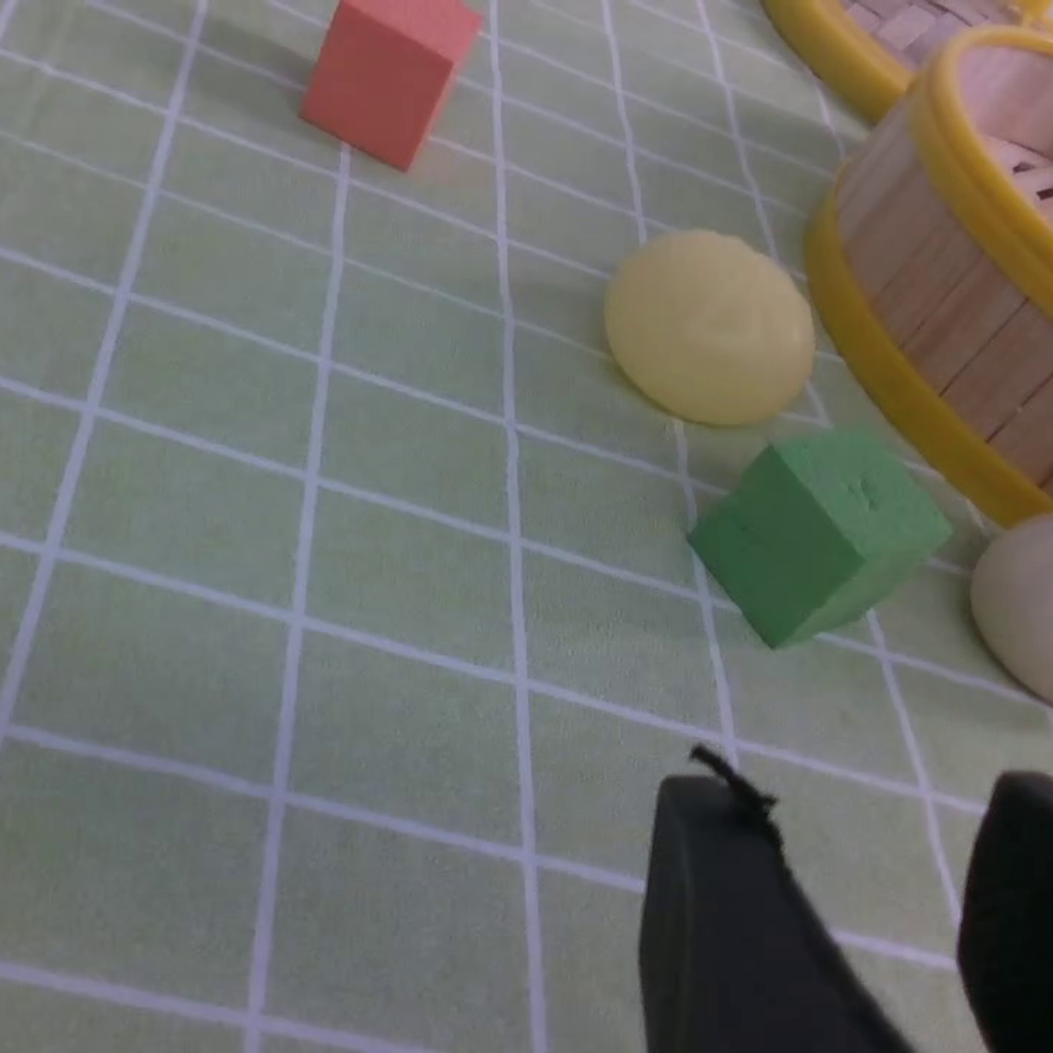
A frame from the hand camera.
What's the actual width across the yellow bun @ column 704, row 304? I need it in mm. 56
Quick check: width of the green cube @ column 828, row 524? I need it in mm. 48
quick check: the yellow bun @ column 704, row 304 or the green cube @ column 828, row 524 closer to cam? green cube
